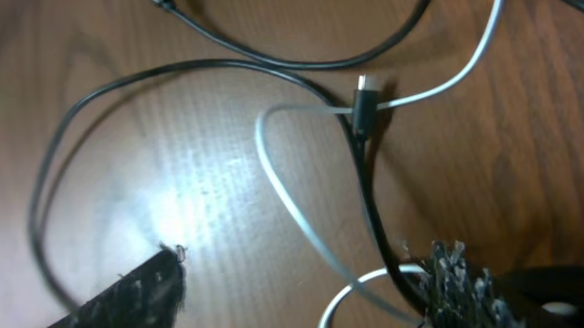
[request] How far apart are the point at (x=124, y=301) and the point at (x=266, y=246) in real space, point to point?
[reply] 14.0 cm
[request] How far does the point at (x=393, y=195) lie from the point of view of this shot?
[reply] 18.7 cm
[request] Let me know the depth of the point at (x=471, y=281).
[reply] 7.2 cm
